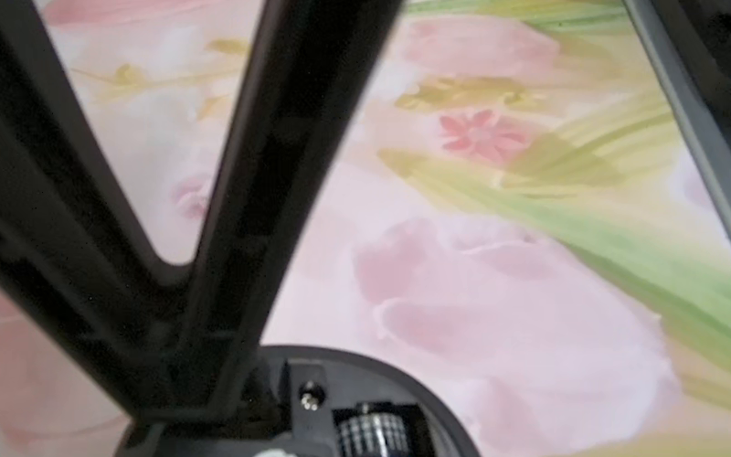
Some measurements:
> Pixel (680,9) is less than 16 cm from camera, true? Answer yes or no.
No.
> Pixel (348,281) to pixel (680,9), how far?
17.7 cm.
> What's the distance to pixel (498,187) from the camera position?
18.5 cm.
> Between pixel (412,350) and pixel (350,257), which is further from where the shot was taken?
Pixel (350,257).
